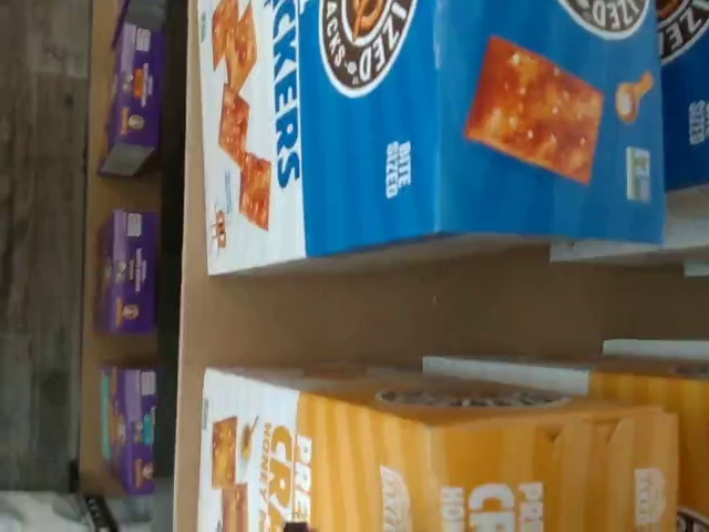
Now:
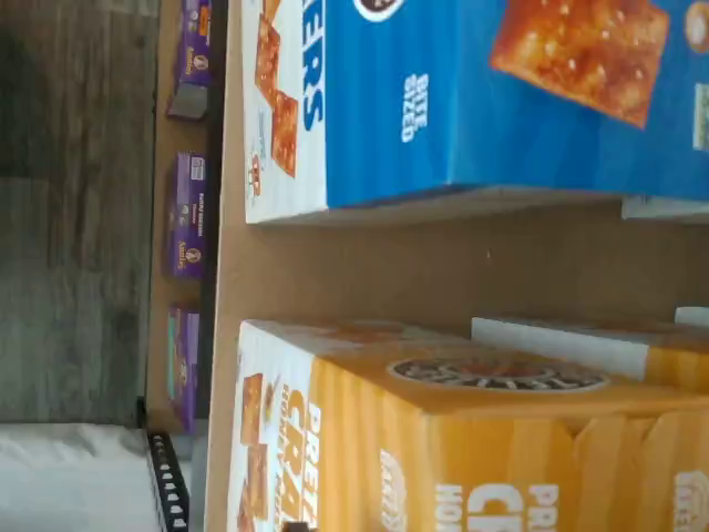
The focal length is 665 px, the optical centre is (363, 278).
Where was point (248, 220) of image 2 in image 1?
[211, 271]
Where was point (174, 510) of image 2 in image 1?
out of view
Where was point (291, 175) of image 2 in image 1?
[264, 228]
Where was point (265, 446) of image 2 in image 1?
[244, 484]
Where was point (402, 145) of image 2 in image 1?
[386, 200]
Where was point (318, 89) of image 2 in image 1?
[294, 151]
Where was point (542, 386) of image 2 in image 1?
[517, 403]
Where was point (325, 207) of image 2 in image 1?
[302, 256]
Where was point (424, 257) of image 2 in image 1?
[377, 302]
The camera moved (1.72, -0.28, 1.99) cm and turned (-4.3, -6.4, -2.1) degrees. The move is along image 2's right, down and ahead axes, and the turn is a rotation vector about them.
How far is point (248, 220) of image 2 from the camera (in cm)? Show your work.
Same point in image 1: (211, 271)
Lens distortion: small
With the camera's turn undone = (211, 271) rotated by (4.3, 6.4, 2.1) degrees = (288, 217)
Disparity in x = 288 - 248 = 40 px
Pixels from centre = 288 - 363 = -75 px
Depth = (focal length × move right - pixels from centre × move ahead) / disparity = (665 × 1.72 - (-75) × 1.99) / 40 = (1143.8 - (-149.25)) / 40 = 1293.05 / 40 = 32.3 cm
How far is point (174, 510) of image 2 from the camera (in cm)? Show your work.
Same point in image 1: out of view, so can't triangulate
Depth ≈ 63.5 cm
